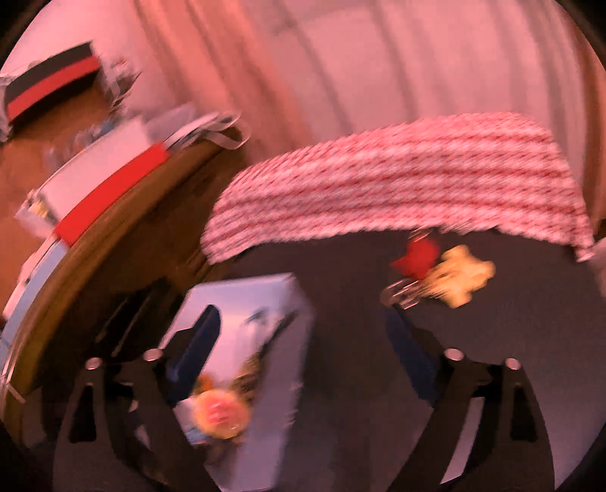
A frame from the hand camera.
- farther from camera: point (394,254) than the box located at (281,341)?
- Yes.
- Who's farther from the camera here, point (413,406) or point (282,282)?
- Point (282,282) is the farther one.
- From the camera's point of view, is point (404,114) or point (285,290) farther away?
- Probably point (404,114).
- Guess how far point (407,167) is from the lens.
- Around 27.0 centimetres.
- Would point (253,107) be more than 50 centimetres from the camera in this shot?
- Yes.
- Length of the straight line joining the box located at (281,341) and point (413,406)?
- Approximately 13.4 centimetres.
